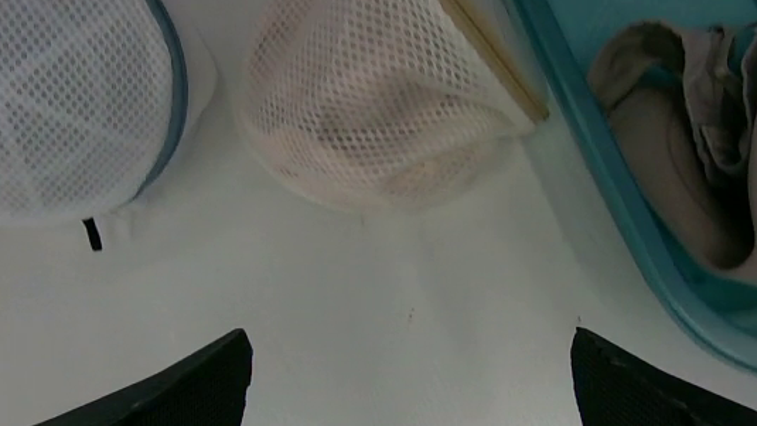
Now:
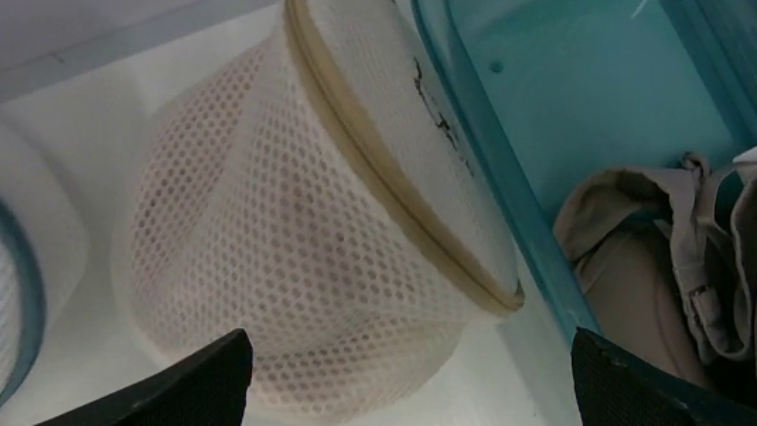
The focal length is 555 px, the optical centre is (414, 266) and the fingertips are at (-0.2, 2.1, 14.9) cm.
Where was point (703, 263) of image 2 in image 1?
[719, 110]
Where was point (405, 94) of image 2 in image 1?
out of view
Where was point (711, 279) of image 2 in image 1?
[724, 122]
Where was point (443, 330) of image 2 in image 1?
[478, 117]
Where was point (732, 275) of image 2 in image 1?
[740, 111]
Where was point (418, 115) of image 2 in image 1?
out of view
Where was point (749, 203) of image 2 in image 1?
out of view
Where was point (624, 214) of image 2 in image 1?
[646, 65]
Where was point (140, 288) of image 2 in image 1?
[252, 93]
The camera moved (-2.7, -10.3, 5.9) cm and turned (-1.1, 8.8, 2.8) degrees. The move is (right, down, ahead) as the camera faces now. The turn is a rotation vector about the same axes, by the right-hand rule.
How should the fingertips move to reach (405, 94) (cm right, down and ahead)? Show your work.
In image 1: out of view, so can't triangulate
Estimated depth ≈ 19.0 cm
Right of the camera = (x - centre x) × depth / focal length = (405 - 414) × 19.0 / 555 = -0.3 cm
Down from the camera = (y - centre y) × depth / focal length = (94 - 266) × 19.0 / 555 = -5.9 cm
Offset = (right, down, depth) - fingertips = (-0.3, -5.9, 19.0) - (-0.2, 2.1, 14.9) = (-0.1, -8.0, 4.1) cm
Would closing now pinch that exact spot? no
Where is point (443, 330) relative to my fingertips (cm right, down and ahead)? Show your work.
In image 1: (478, 117)
Lens distortion: small
Corrected for the turn = (478, 117) rotated by (1.1, -8.8, -2.8) degrees = (385, 105)
Disparity in y = 105 - 330 = -225 px
Pixels from centre = 105 - 266 = -161 px
Depth = (focal length × move down - pixels from centre × move ahead) / disparity = (555 × (-10.3) - (-161) × 5.9) / (-225) = (-5716.5 - (-949.9)) / (-225) = -4766.6 / (-225) = 21.2 cm
Right of the camera = (x - centre x) × depth / focal length = (443 - 414) × 21.2 / 555 = 1.1 cm
Down from the camera = (y - centre y) × depth / focal length = (330 - 266) × 21.2 / 555 = 2.4 cm
Offset = (right, down, depth) - fingertips = (1.1, 2.4, 21.2) - (-0.2, 2.1, 14.9) = (1.3, 0.3, 6.3) cm
Would closing now pinch that exact spot? no
